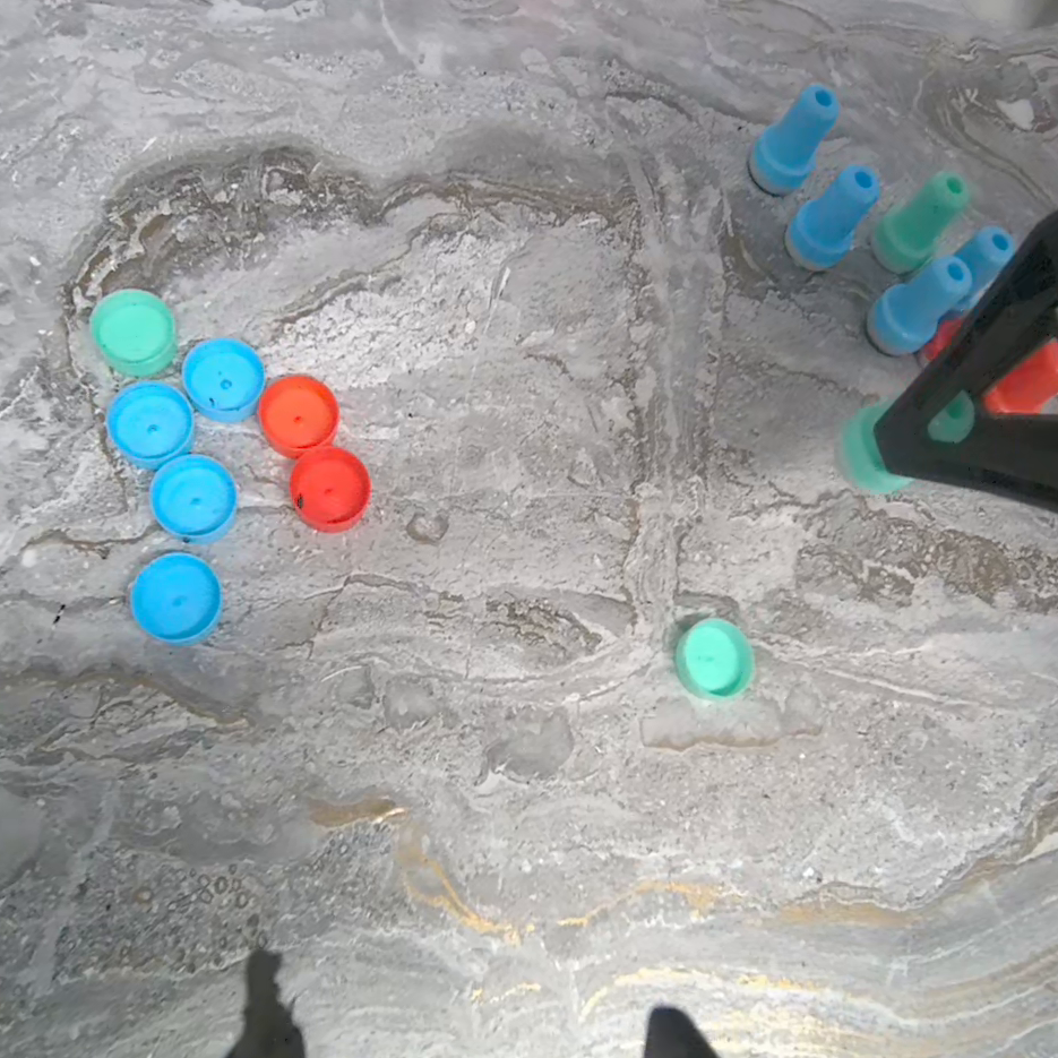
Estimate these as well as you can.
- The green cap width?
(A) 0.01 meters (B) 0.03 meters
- B
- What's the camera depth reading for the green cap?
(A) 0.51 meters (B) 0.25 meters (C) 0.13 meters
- B
